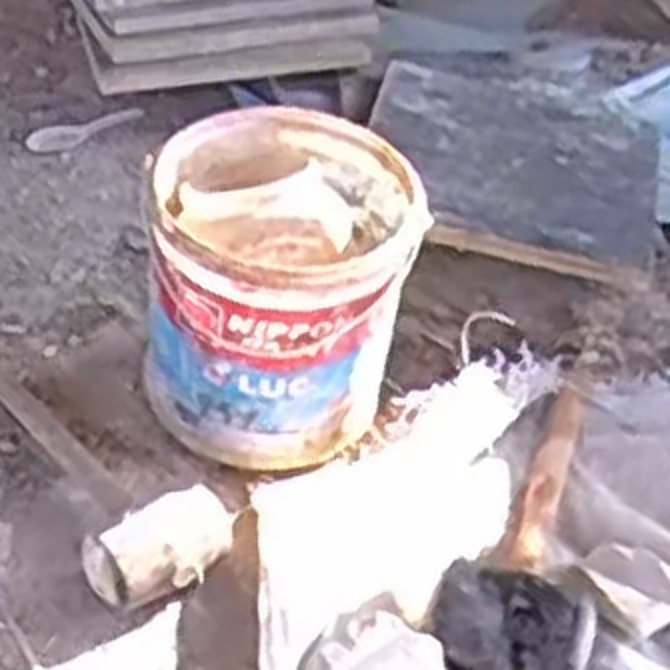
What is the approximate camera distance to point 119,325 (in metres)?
1.08

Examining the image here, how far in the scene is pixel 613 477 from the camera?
3.323 feet

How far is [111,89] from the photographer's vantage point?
1.25 m

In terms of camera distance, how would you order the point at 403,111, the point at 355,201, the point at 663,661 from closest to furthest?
the point at 663,661 < the point at 355,201 < the point at 403,111

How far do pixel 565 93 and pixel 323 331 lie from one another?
501mm

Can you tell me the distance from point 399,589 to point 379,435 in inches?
4.52

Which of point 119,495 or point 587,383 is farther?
point 587,383

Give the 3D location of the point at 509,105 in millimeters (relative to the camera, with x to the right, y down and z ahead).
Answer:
(152, -200, 1236)

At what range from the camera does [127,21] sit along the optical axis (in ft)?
4.13

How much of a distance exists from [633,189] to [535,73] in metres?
0.20

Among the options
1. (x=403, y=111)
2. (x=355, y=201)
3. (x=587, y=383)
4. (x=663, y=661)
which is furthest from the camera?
(x=403, y=111)

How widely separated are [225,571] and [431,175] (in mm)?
415

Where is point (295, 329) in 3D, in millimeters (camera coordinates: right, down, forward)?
(-26, -4, 903)

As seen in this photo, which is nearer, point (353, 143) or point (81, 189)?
point (353, 143)

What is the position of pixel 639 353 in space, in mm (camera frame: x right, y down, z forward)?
(247, 15, 1138)

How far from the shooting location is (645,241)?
118.0 cm

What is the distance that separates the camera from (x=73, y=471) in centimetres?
96.1

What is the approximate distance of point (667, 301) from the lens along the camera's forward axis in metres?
1.18

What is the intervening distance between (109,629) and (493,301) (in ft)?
1.51

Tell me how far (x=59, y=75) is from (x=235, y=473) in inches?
20.82

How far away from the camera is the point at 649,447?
3.397ft

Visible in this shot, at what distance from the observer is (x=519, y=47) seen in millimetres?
1451

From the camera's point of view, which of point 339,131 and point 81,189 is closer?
point 339,131
